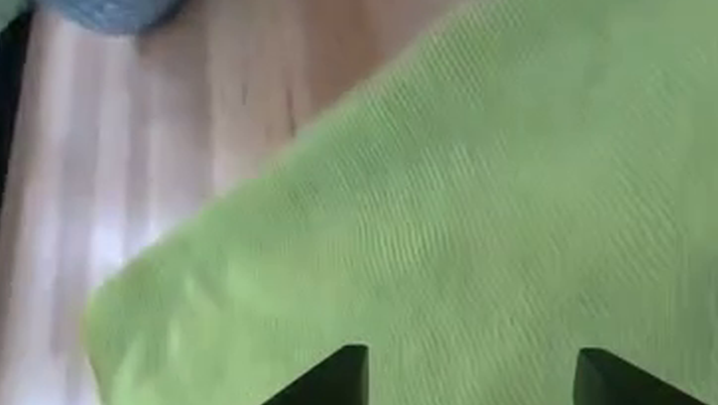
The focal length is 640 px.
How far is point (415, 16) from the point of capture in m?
0.233

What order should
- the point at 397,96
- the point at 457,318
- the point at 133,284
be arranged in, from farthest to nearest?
the point at 133,284 → the point at 397,96 → the point at 457,318

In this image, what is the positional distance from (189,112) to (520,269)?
0.195 m

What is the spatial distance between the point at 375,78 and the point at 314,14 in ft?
0.188

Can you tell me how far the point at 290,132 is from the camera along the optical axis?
0.254 metres

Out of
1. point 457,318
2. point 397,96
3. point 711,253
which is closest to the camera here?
point 711,253

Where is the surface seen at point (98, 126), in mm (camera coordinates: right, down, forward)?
(-139, -40, 365)

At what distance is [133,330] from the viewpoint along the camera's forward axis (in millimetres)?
270

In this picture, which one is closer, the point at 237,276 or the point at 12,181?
the point at 237,276

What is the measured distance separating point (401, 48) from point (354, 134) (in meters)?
0.034

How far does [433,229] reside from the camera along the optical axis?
0.623ft

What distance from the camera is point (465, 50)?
0.211m

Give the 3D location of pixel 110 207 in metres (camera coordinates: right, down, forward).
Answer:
(-0.119, 0.003, 0.324)

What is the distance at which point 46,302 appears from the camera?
0.329 m

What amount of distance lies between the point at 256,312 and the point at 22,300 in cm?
18.4

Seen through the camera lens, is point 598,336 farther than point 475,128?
No

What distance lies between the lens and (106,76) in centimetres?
38.4

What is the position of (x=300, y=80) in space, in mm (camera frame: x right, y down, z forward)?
(-22, -47, 263)

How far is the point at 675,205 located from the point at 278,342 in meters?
0.130

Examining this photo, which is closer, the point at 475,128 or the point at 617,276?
the point at 617,276

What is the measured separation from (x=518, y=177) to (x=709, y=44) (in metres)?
0.058

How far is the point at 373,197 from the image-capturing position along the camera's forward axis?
0.693 feet

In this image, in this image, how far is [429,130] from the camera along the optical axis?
8.15 inches
